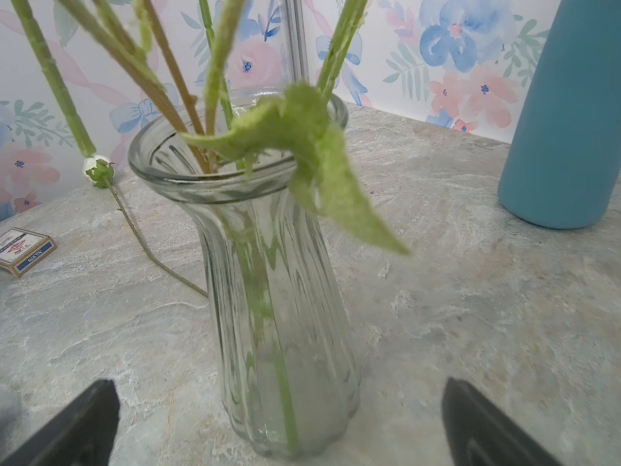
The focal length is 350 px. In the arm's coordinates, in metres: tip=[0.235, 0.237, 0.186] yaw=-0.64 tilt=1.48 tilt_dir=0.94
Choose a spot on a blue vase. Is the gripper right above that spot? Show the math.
Blue vase: pixel (587, 107)
Spot straight below the gripper: below the image
Gap right in the image: about 0.271 m
Gap up in the image: about 0.242 m
Image right, in the arm's axes = (cos(yaw), sin(yaw)) = (cos(-0.64), sin(-0.64)) = (0.802, -0.597)
Image up, in the arm's axes = (-sin(yaw), cos(yaw)) = (0.597, 0.802)
Move = gap right * image right + gap up * image up = 0.271 * (0.802, -0.597) + 0.242 * (0.597, 0.802) = (0.362, 0.032) m
New position = tip + move = (0.235, 0.237) + (0.362, 0.032) = (0.597, 0.269) m
Length of the move = sqrt(0.362^2 + 0.032^2) = 0.363 m
Lined up (within 0.02 m)? 0.363 >= 0.02, so no
